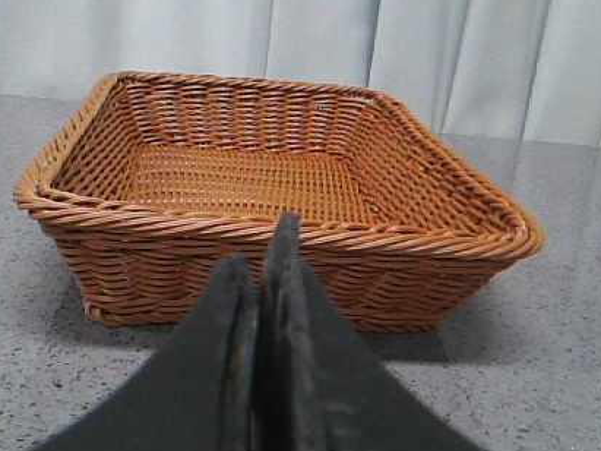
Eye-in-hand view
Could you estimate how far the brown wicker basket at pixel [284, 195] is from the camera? The camera is 20.2 inches from the brown wicker basket at pixel [284, 195].
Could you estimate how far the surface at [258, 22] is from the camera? The camera is 29.5 inches from the surface at [258, 22].
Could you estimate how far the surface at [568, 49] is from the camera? The camera is 31.7 inches from the surface at [568, 49].
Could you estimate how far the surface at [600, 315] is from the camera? The camera is 16.5 inches from the surface at [600, 315].
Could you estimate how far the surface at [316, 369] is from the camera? The camera is 3.2 inches from the surface at [316, 369].
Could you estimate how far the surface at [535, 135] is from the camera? The camera is 33.1 inches from the surface at [535, 135].
